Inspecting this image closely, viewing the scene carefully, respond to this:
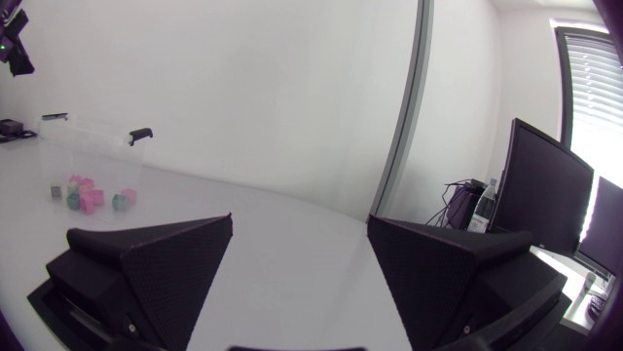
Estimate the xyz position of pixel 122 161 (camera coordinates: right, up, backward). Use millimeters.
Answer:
(-342, 6, -317)

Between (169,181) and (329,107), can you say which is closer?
(169,181)

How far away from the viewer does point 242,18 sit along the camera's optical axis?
656mm

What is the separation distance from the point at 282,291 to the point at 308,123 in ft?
2.039

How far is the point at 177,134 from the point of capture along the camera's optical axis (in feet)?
2.249

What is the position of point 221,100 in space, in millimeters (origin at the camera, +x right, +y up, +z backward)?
(-281, 219, -710)

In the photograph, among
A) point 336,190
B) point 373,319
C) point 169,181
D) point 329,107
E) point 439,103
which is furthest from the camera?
point 439,103

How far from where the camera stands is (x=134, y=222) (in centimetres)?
34.5

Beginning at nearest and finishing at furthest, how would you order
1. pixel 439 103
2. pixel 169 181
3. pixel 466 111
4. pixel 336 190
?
1. pixel 169 181
2. pixel 336 190
3. pixel 439 103
4. pixel 466 111

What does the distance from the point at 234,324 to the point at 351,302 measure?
0.662 feet

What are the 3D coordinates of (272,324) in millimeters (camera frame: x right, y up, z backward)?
(-42, -217, -243)

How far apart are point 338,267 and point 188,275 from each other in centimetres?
42.3

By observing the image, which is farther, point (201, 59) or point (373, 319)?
point (201, 59)

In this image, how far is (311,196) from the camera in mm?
898

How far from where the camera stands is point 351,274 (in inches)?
16.13

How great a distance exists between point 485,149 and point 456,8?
1.082 metres

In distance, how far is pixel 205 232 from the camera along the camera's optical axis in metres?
0.075

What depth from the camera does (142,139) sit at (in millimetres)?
368

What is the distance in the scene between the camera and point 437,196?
1181mm

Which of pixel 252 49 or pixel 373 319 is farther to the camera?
pixel 252 49

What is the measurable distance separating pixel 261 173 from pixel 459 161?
4.100ft

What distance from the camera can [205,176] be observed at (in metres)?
0.752

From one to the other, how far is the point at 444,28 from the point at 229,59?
4.043ft
